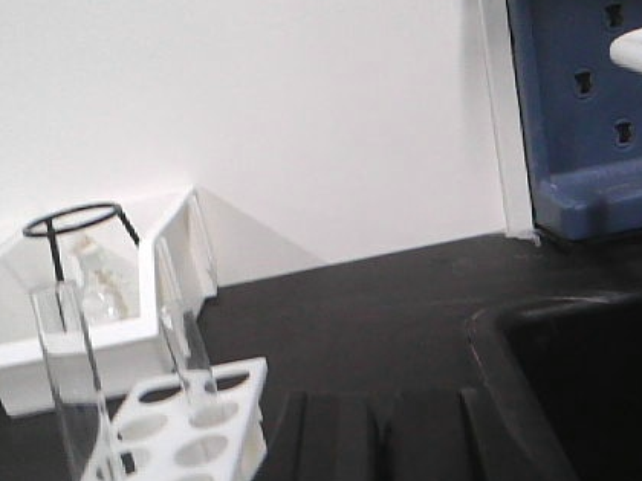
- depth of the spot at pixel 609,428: 24.1 inches
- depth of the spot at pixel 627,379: 23.6 inches
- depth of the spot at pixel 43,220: 27.4 inches
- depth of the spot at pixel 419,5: 28.7 inches
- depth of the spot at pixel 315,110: 29.9 inches
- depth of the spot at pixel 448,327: 23.7 inches
